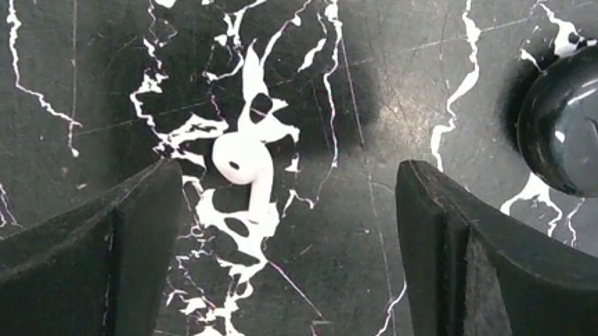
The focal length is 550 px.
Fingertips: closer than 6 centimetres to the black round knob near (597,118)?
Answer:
no
